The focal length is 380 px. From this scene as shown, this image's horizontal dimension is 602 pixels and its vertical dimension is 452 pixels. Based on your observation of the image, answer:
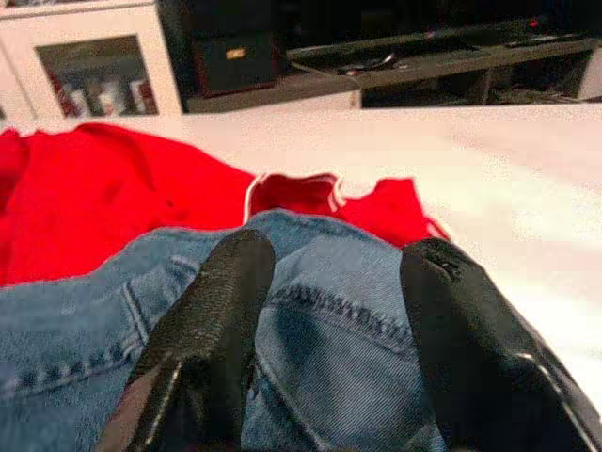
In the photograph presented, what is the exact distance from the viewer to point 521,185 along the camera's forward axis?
361 millimetres

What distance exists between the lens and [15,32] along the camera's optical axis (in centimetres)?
89.8

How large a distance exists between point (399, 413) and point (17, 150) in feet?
1.632

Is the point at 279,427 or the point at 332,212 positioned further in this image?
the point at 332,212

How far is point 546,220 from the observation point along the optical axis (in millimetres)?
307

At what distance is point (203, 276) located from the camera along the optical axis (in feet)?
0.243

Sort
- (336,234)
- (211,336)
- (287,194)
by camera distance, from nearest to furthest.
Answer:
(211,336) → (336,234) → (287,194)

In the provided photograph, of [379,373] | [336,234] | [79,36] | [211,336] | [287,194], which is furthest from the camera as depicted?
[79,36]

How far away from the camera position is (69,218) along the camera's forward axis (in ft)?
1.074

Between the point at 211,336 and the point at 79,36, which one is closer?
the point at 211,336

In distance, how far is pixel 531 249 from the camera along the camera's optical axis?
276 millimetres

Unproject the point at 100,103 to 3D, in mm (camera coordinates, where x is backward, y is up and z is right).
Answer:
(-1079, 347, -574)

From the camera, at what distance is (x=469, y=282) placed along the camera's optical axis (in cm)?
7.3

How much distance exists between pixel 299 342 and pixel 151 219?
241mm

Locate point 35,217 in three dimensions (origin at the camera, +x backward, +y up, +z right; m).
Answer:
(-0.332, 0.007, -0.233)

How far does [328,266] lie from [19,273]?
9.81 inches

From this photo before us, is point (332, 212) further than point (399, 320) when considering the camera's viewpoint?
Yes

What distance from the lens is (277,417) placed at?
0.105 metres

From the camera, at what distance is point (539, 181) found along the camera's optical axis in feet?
1.205

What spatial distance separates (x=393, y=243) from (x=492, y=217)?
0.173 m

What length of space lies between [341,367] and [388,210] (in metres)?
0.116

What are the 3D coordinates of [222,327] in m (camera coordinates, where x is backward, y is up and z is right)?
(-0.062, -0.016, -0.013)

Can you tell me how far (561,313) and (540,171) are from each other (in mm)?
212
